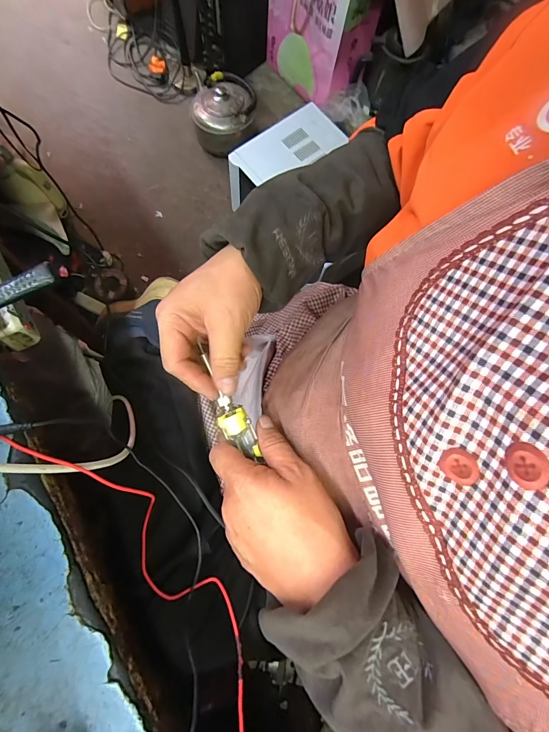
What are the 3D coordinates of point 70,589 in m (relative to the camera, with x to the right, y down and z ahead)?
(-0.155, 0.167, 0.255)

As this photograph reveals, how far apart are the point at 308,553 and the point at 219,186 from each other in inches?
52.94

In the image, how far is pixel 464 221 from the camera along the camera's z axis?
18.2 cm

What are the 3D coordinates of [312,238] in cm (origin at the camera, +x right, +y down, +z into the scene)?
(3.2, -11.7, 30.6)

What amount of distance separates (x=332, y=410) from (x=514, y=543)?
16.3 centimetres

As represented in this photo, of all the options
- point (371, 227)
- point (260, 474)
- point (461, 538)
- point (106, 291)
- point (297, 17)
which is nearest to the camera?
point (461, 538)

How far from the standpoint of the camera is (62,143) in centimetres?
123.0

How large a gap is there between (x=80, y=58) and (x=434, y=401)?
204.5cm

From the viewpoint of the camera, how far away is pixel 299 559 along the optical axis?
23.6 cm

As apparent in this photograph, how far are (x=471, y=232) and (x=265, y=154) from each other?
100.5cm

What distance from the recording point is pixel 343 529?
250mm

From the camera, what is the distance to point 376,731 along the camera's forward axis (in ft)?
0.71

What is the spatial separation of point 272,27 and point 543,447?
180.8cm

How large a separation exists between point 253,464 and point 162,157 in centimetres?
144.3

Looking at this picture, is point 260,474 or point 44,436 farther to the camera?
point 44,436

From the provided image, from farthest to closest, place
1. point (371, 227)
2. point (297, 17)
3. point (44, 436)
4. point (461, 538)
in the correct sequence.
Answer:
point (297, 17) → point (44, 436) → point (371, 227) → point (461, 538)

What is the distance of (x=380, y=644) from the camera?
8.54 inches

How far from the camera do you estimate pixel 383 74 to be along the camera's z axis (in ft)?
3.92

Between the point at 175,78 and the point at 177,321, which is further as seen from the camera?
the point at 175,78

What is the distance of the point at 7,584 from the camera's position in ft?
0.83

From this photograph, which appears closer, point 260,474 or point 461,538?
point 461,538

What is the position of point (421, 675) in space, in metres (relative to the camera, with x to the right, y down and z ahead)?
(0.082, 0.176, 0.214)

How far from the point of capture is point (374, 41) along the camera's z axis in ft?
3.75
